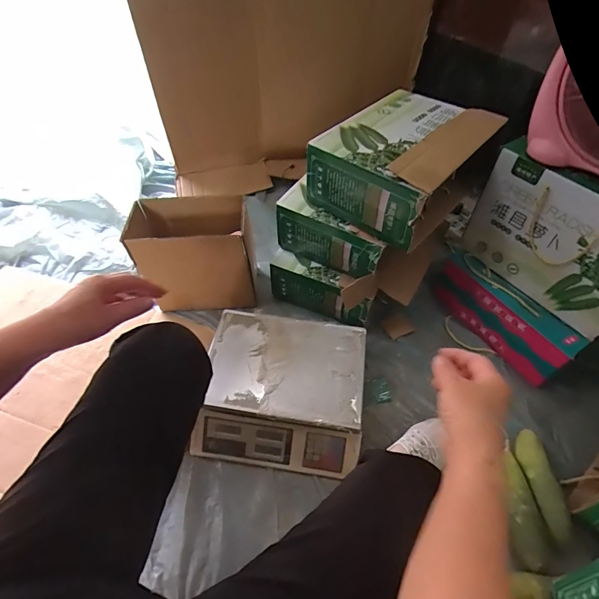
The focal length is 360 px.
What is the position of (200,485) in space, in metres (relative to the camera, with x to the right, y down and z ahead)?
(-0.196, 0.369, 0.716)

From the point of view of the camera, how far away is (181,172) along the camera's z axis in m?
1.366

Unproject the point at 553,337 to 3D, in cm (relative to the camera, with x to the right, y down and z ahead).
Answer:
(54.5, 8.1, 77.7)

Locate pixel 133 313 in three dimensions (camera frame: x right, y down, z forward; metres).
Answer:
(-0.192, 0.016, 0.418)

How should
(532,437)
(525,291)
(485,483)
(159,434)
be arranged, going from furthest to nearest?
(525,291), (532,437), (159,434), (485,483)

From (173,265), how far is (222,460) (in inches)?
16.88

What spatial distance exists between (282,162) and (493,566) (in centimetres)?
136.9

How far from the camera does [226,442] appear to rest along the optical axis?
0.731m

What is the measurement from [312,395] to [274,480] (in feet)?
0.599

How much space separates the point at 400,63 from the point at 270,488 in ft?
4.241

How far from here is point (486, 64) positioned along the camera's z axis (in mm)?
1255

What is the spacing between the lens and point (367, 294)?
823 mm

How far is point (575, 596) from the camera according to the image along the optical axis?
0.516 m

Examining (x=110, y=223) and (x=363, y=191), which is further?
(x=110, y=223)

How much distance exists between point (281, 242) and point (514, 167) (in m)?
0.527

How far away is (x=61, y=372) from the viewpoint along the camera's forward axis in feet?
2.865

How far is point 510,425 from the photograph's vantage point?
77.5 cm

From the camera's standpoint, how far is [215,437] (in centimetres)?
73.3

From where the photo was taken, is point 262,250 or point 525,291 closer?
point 525,291

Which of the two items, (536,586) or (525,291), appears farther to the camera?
(525,291)

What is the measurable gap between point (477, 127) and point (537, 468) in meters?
0.679

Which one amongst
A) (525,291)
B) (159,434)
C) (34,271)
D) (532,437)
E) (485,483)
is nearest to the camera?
(485,483)

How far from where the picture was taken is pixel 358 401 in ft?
2.341
